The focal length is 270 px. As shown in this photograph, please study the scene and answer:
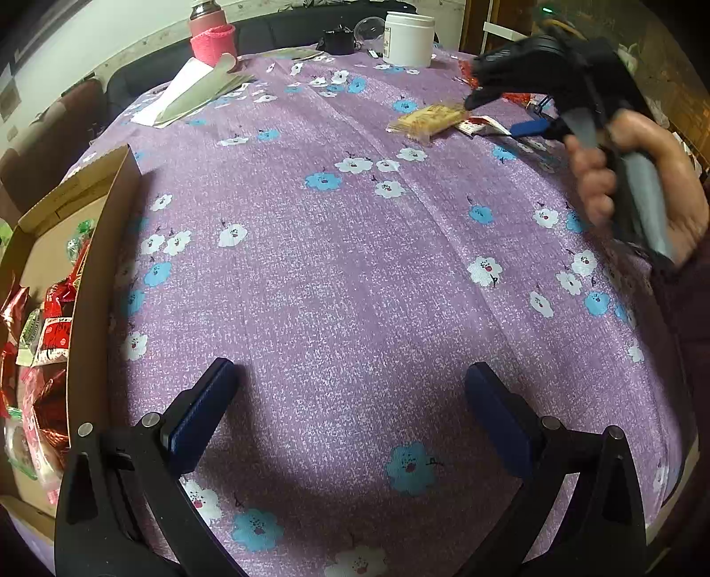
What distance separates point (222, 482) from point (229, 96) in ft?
1.344

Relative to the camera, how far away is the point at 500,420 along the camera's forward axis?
0.246 ft

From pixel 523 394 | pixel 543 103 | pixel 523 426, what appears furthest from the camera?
pixel 543 103

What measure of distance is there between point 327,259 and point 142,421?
0.373 ft

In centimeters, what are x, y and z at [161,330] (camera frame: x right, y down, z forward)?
(-10.1, 2.2, 11.9)

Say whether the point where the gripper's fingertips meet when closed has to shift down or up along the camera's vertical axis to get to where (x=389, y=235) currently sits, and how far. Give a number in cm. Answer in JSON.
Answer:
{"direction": "up", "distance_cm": 6.5}

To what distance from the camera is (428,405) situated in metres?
0.106

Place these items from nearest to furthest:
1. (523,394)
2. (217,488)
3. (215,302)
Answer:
(217,488)
(523,394)
(215,302)

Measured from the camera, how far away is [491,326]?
0.404 feet

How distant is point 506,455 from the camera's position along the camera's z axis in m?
0.066

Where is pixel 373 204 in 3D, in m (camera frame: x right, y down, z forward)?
(0.014, -0.053, 0.164)

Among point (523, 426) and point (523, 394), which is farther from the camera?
point (523, 394)

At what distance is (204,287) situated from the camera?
133 millimetres

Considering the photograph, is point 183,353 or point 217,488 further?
point 183,353

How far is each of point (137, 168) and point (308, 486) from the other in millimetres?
280

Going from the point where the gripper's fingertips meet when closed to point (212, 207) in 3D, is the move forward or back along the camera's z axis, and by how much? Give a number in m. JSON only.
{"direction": "forward", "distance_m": 0.034}

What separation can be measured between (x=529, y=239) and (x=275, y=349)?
0.169 m

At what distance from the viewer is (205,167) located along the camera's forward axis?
189 mm

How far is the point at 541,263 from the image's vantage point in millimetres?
144

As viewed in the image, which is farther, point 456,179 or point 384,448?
point 456,179

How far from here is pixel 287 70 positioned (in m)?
0.310

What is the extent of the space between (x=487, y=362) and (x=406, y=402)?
4.3 cm

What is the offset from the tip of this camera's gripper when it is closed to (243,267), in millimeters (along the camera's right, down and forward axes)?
(-58, -47, 9)

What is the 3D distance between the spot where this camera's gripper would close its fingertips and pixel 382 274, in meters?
0.046

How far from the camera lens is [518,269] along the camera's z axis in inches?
5.55

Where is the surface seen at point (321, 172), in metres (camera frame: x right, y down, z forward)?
(-0.021, -0.082, 0.180)

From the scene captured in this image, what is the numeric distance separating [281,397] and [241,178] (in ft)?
0.508
